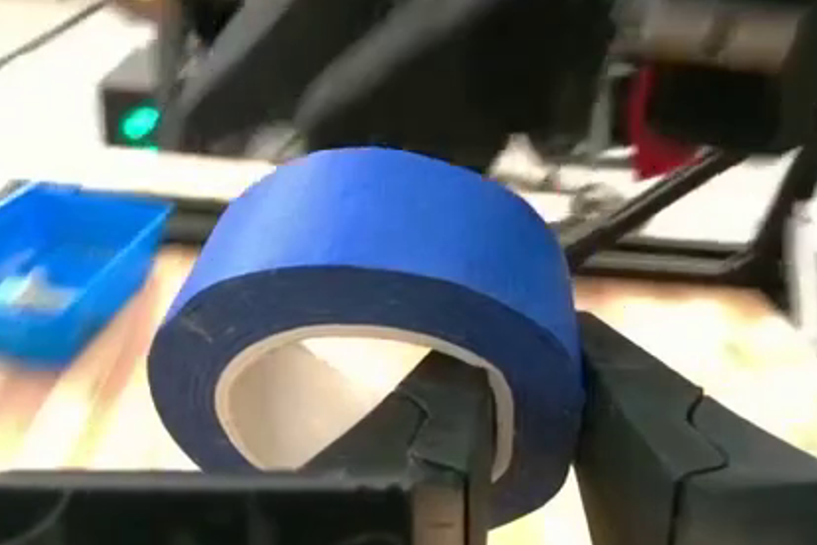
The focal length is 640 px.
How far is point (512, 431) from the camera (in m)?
0.09
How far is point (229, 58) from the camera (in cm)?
12.0
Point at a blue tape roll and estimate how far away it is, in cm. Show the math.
Position in the image: (371, 239)
Edges: (182, 289), (578, 361)
Span in the image = sqrt((578 - 182)^2 + (361 - 289)^2) = 402 px
True span ≈ 4.9 cm
Depth = focal length * true span / span in the image = 640 * 4.9 / 402 = 7.8 cm
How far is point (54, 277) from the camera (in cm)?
50.1
